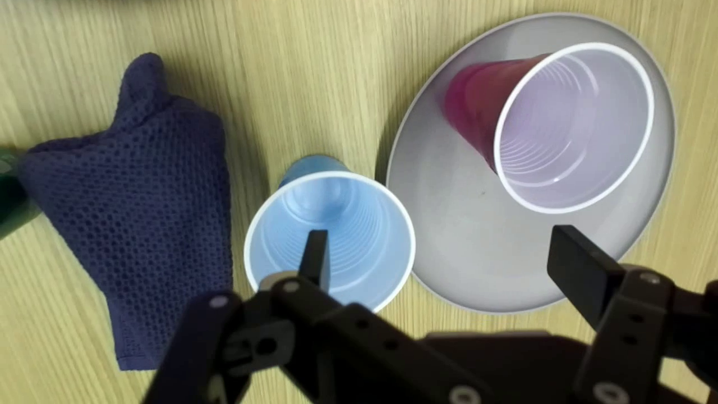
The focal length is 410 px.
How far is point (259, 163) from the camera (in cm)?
31.7
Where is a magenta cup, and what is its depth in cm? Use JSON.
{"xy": [549, 111], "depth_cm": 28.8}
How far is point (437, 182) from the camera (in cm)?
34.5
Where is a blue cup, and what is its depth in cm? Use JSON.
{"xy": [327, 198], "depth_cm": 33.1}
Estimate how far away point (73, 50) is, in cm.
26.9
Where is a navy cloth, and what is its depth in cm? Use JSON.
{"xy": [125, 184], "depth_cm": 23.3}
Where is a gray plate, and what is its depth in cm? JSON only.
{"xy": [482, 236], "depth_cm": 37.3}
